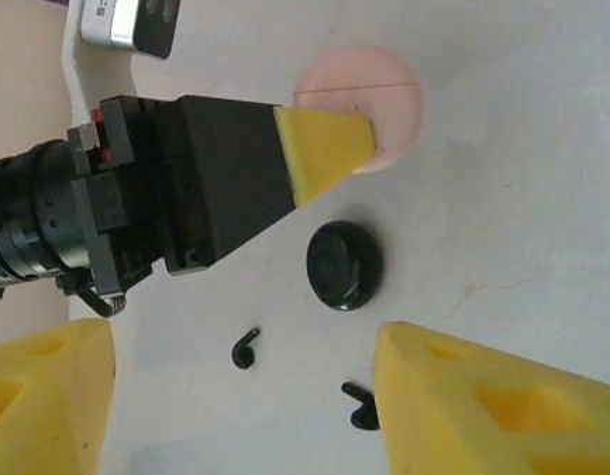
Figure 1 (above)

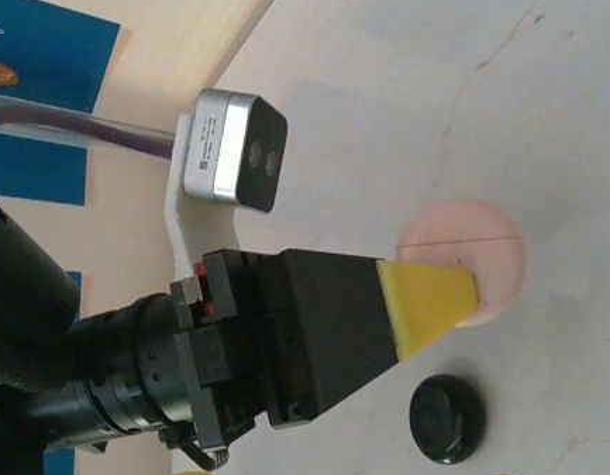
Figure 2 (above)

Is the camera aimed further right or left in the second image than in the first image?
left

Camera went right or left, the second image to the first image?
right

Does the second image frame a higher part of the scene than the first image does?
yes

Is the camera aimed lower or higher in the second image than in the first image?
higher

